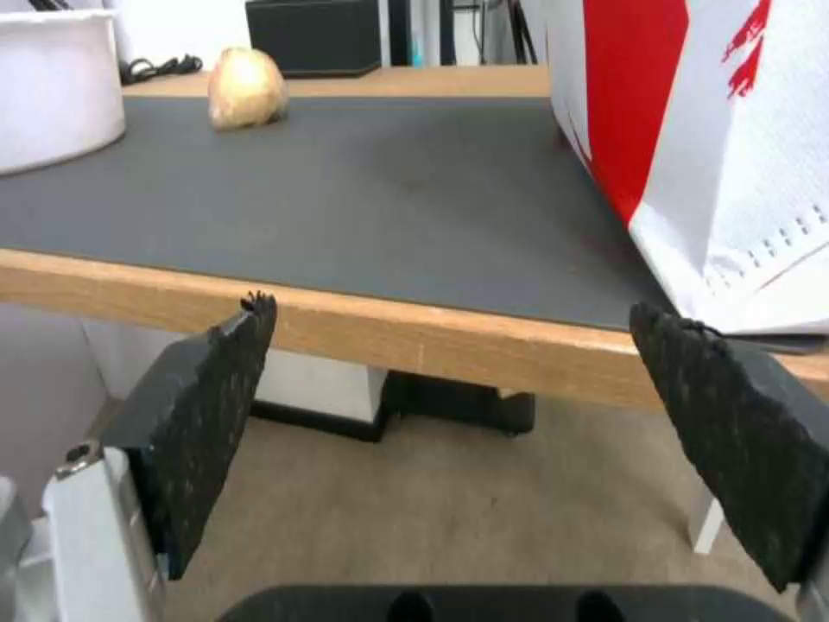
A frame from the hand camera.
which one closer to camera, the ball at pixel x=246, y=86 or the bag at pixel x=692, y=130? Reply in plain English.
For the ball at pixel x=246, y=86 versus the bag at pixel x=692, y=130, closer to the camera is the bag.
Does the width of the ball at pixel x=246, y=86 exceed 2 inches?
Yes
